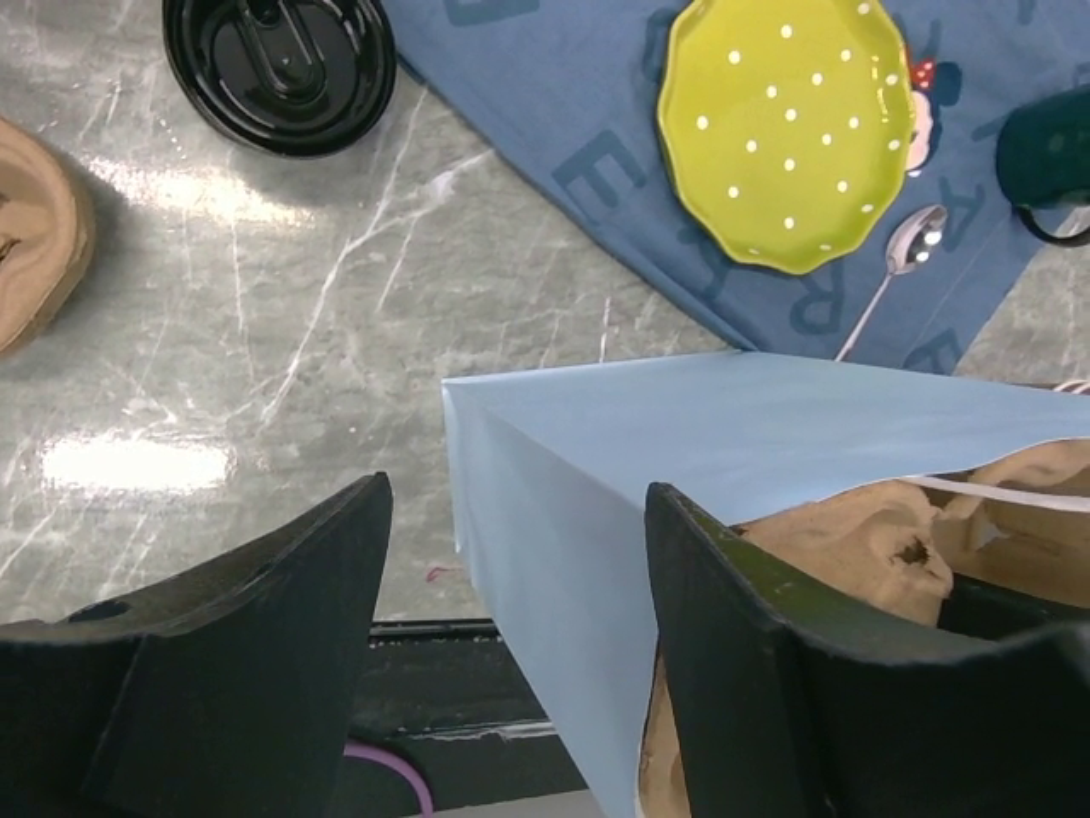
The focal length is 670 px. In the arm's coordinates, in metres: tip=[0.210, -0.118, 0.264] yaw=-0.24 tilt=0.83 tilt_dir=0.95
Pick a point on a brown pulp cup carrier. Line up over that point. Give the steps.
Brown pulp cup carrier: pixel (46, 217)
Spot straight below the gripper: (371, 391)
Offset right in the image ≈ -0.144 m
Offset up in the image ≈ 0.084 m
Image right, in the arm's axes = (cos(yaw), sin(yaw)) = (cos(-0.24), sin(-0.24)) = (0.971, -0.238)
Image up, in the arm's axes = (-sin(yaw), cos(yaw)) = (0.238, 0.971)
Move = offset right × image right + offset up × image up = -0.144 × (0.971, -0.238) + 0.084 × (0.238, 0.971) = (-0.120, 0.116) m
New position = tip + move = (0.210, -0.118) + (-0.120, 0.116) = (0.090, -0.002) m
Distance to move = √((-0.120)² + 0.116²) = 0.167 m
Already lined up (within 0.02 m)? 0.167 ≥ 0.02, so no
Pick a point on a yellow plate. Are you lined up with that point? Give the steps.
Yellow plate: pixel (785, 101)
Spot straight below the gripper: (371, 391)
Offset right in the image ≈ 0.265 m
Offset up in the image ≈ 0.187 m
Image right, in the arm's axes = (cos(yaw), sin(yaw)) = (cos(-0.24), sin(-0.24)) = (0.971, -0.238)
Image up, in the arm's axes = (-sin(yaw), cos(yaw)) = (0.238, 0.971)
Move = offset right × image right + offset up × image up = 0.265 × (0.971, -0.238) + 0.187 × (0.238, 0.971) = (0.302, 0.119) m
New position = tip + move = (0.210, -0.118) + (0.302, 0.119) = (0.512, 0.001) m
Distance to move = √(0.302² + 0.119²) = 0.325 m
Lined up (within 0.02 m)? 0.325 ≥ 0.02, so no
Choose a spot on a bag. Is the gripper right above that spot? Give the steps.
Bag: pixel (762, 435)
Spot straight below the gripper: (371, 391)
Offset right in the image ≈ 0.096 m
Offset up in the image ≈ 0.003 m
Image right, in the arm's axes = (cos(yaw), sin(yaw)) = (cos(-0.24), sin(-0.24)) = (0.971, -0.238)
Image up, in the arm's axes = (-sin(yaw), cos(yaw)) = (0.238, 0.971)
Move = offset right × image right + offset up × image up = 0.096 × (0.971, -0.238) + 0.003 × (0.238, 0.971) = (0.094, -0.020) m
New position = tip + move = (0.210, -0.118) + (0.094, -0.020) = (0.304, -0.138) m
Distance to move = √(0.094² + (-0.020)²) = 0.096 m
Lined up (within 0.02 m)? 0.096 ≥ 0.02, so no
